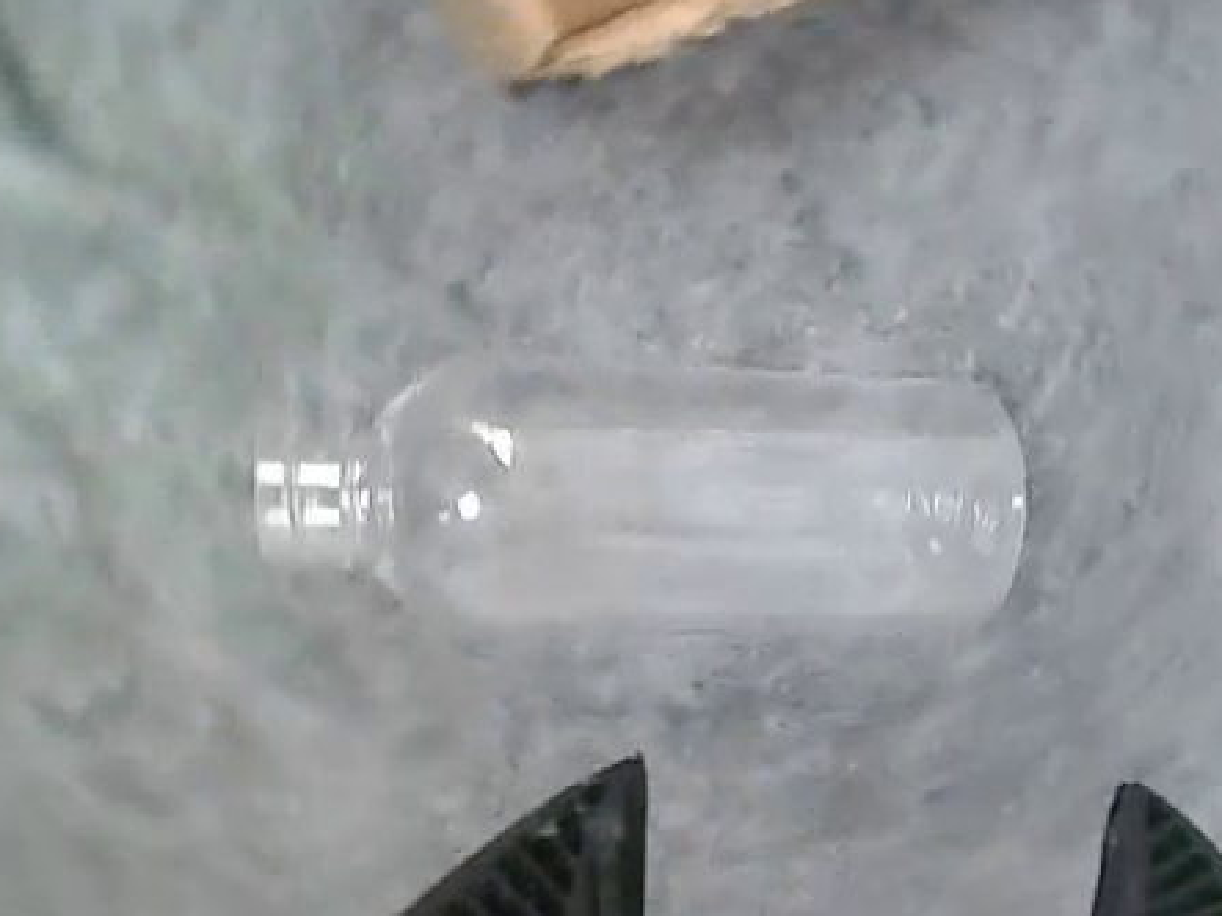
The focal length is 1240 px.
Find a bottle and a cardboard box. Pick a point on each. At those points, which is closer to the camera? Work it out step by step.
Bottle: at (544, 492), depth ≈ 21.7 cm
Cardboard box: at (539, 15), depth ≈ 15.3 cm
Depths: 15.3 < 21.7
Answer: cardboard box
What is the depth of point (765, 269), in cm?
22.1
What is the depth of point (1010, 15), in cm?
22.5
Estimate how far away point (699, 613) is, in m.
0.235
